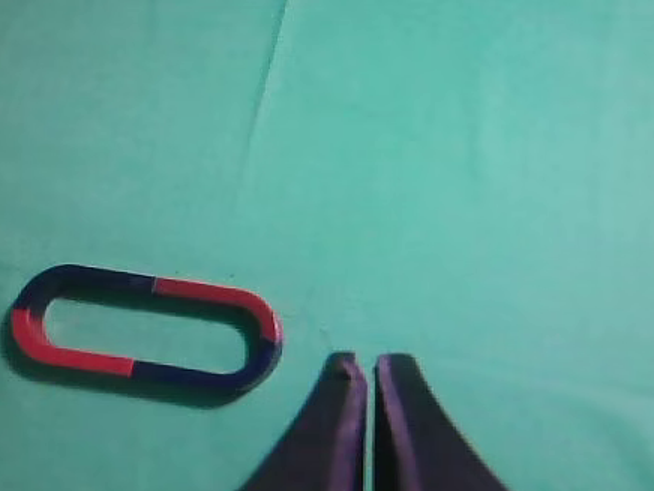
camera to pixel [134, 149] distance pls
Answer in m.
It's about 0.508 metres away.

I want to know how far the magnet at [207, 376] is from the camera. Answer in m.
0.446 metres.

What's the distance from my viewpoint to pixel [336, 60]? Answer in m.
That's 0.511 metres.

